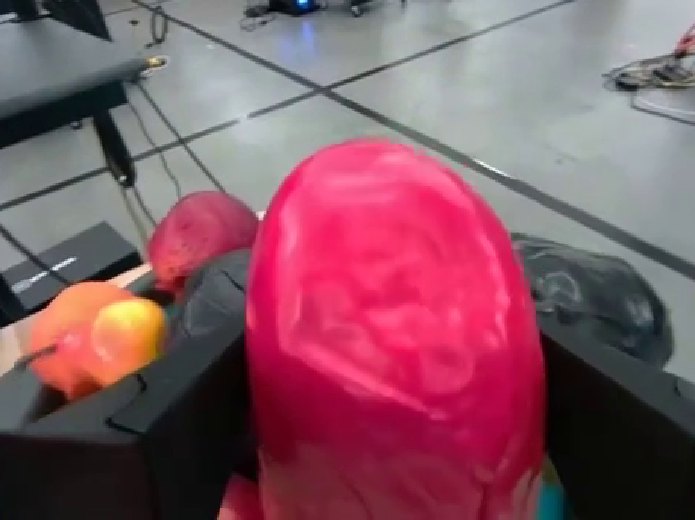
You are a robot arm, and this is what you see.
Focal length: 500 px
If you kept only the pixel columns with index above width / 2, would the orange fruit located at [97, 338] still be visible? no
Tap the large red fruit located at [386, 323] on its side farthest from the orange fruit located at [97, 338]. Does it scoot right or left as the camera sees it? left
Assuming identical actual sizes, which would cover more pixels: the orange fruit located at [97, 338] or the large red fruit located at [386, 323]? the large red fruit
